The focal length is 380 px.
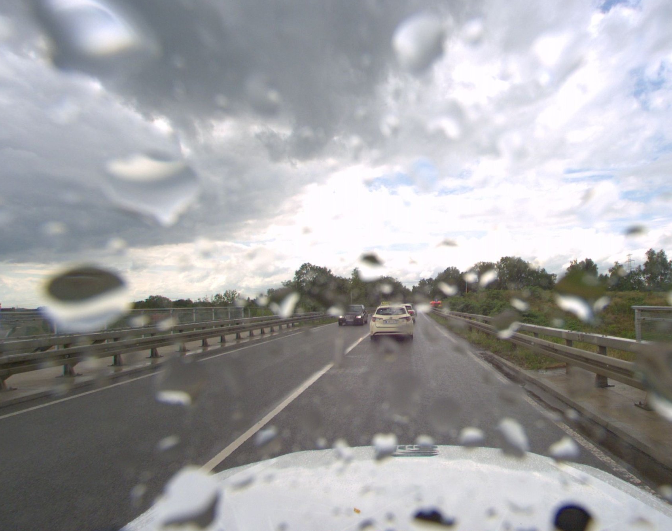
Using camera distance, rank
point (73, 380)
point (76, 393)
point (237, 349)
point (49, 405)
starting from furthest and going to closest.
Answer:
point (237, 349) → point (73, 380) → point (76, 393) → point (49, 405)

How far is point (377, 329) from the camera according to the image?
14.6 m

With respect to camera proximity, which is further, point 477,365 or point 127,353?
point 127,353

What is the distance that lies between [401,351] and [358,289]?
213 ft

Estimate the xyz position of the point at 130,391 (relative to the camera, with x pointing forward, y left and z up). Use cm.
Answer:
(743, 359, -226)

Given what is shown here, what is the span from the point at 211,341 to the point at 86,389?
8.26m

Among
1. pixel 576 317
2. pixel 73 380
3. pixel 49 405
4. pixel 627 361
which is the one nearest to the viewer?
pixel 627 361

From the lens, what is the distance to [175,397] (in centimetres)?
675

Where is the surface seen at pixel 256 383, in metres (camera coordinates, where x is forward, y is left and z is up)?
(7.82, 1.52, -2.32)

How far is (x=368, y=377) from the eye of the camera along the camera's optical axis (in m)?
7.81

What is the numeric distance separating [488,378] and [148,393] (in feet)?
20.4

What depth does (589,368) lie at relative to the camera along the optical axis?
17.4ft

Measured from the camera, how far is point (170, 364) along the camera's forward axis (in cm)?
1062

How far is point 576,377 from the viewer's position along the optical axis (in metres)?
6.14

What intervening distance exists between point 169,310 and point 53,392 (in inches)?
420

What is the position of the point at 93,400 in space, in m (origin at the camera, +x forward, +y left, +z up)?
(6.87, 3.87, -2.21)

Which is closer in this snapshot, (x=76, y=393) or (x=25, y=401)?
(x=25, y=401)

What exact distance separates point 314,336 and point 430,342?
620cm

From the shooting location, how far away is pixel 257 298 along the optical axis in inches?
3275

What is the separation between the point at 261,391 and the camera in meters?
6.97

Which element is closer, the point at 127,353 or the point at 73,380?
the point at 73,380

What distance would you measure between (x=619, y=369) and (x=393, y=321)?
400 inches

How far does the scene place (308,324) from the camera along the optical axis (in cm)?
2692
